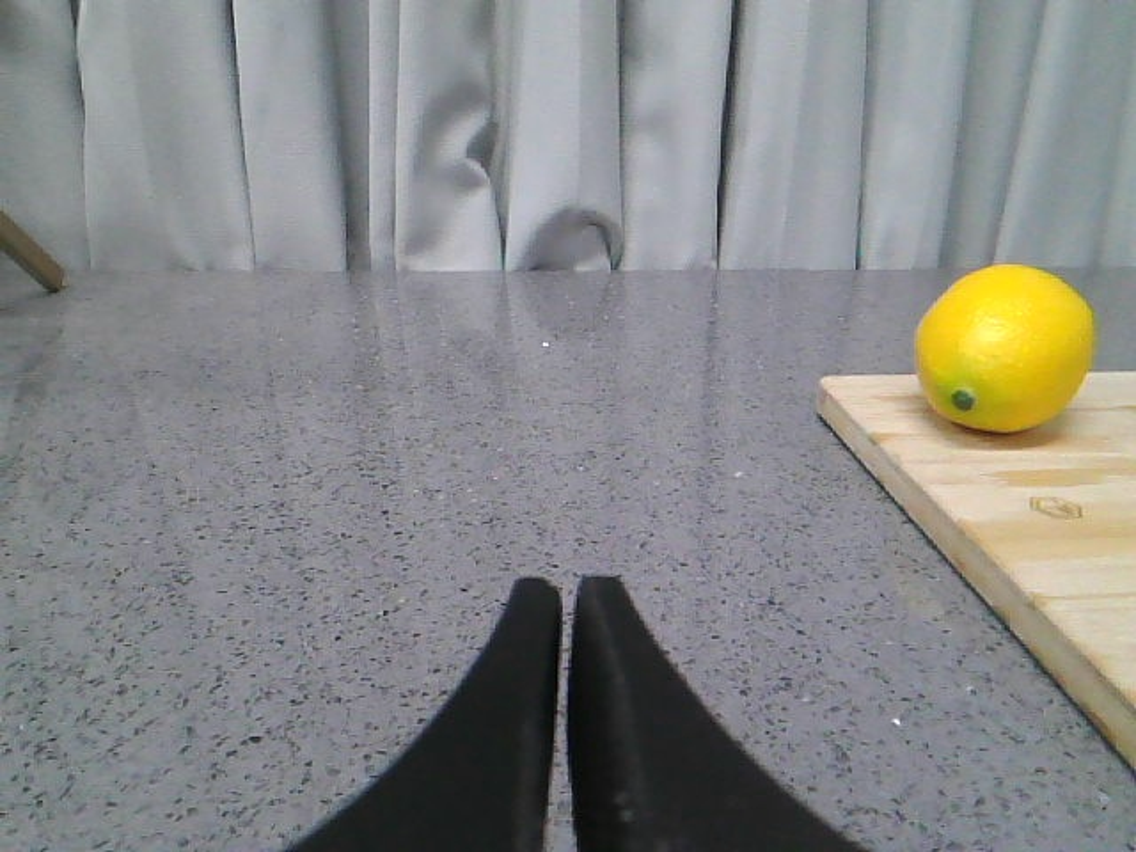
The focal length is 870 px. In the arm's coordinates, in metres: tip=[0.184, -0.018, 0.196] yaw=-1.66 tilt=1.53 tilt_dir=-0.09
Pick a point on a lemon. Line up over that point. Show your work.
Lemon: at (1003, 345)
Spot straight below the gripper: below the image
Gap right in the image ≈ 0.174 m
Gap up in the image ≈ 0.228 m
Image right, in the arm's axes = (cos(yaw), sin(yaw)) = (cos(-1.66), sin(-1.66)) = (-0.089, -0.996)
Image up, in the arm's axes = (-sin(yaw), cos(yaw)) = (0.996, -0.089)
Move = gap right × image right + gap up × image up = 0.174 × (-0.089, -0.996) + 0.228 × (0.996, -0.089) = (0.212, -0.194) m
New position = tip + move = (0.184, -0.018) + (0.212, -0.194) = (0.396, -0.212) m
Length of the move = √(0.212² + (-0.194)²) = 0.287 m
Already lined up (within 0.02 m)? 0.287 ≥ 0.02, so no
